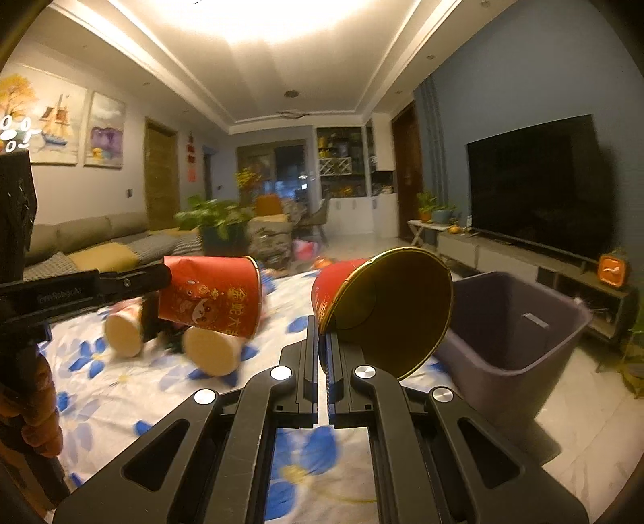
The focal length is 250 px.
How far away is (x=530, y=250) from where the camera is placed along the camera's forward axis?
1345mm

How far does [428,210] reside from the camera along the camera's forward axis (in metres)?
2.648

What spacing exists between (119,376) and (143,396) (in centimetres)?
7.1

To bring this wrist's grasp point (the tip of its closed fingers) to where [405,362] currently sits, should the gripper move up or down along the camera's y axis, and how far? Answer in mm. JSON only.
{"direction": "down", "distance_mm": 21}

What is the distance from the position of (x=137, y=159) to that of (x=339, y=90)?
3.248m

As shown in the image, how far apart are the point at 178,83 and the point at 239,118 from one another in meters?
2.127

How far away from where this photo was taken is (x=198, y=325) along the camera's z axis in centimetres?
18.6

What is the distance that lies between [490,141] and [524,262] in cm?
106.8

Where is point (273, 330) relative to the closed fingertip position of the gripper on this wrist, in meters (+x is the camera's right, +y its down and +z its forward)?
(-0.067, 0.054, 0.206)

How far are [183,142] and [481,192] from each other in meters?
4.213

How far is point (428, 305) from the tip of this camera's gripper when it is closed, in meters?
0.064

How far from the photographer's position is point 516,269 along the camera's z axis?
1.226 metres

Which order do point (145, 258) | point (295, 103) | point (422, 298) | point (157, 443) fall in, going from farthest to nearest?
point (295, 103) > point (145, 258) > point (422, 298) > point (157, 443)

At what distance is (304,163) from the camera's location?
4.972m

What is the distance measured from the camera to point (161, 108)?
8.120ft

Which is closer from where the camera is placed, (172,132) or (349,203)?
(172,132)

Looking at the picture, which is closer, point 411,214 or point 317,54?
point 317,54

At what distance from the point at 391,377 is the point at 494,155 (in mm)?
2212

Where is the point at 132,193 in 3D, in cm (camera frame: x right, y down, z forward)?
(-214.6, -81.9, 216.4)

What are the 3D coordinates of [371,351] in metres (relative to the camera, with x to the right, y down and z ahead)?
(0.032, 0.055, 0.150)

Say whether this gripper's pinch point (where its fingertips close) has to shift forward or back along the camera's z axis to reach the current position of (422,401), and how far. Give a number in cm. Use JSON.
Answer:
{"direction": "back", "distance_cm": 5.8}

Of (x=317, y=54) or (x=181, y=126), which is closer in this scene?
(x=317, y=54)

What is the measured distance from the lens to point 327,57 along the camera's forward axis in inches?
93.37

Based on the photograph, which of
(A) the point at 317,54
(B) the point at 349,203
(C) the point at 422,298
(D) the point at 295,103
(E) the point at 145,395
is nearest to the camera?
(C) the point at 422,298

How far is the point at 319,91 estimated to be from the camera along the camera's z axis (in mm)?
3439

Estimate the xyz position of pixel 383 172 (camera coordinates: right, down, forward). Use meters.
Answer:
(1.223, -1.812, 4.544)

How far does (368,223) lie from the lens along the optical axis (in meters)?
5.139
